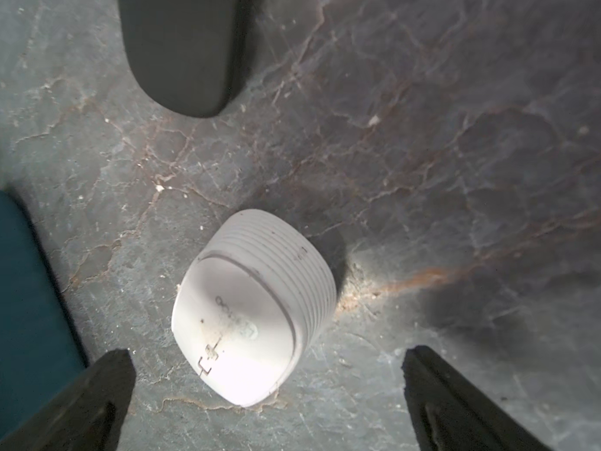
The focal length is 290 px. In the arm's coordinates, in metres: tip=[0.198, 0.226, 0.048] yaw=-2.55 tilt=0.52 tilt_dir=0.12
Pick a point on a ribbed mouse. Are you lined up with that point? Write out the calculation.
Ribbed mouse: pixel (253, 316)
Going straight down, the gripper lands at: (286, 348)
Offset right in the picture ≈ -0.012 m
Offset up in the picture ≈ 0.011 m
Picture right, in the arm's axes = (cos(yaw), sin(yaw)) = (cos(-2.55), sin(-2.55)) = (-0.830, -0.558)
Picture up, in the arm's axes = (-sin(yaw), cos(yaw)) = (0.558, -0.830)
Move = offset right × picture right + offset up × picture up = -0.012 × (-0.830, -0.558) + 0.011 × (0.558, -0.830) = (0.016, -0.002) m
Goal = tip + move = (0.198, 0.226) + (0.016, -0.002) = (0.214, 0.224) m
Distance to move = √(0.016² + (-0.002)²) = 0.016 m
Lined up (within 0.02 m)? 0.016 < 0.02, so yes
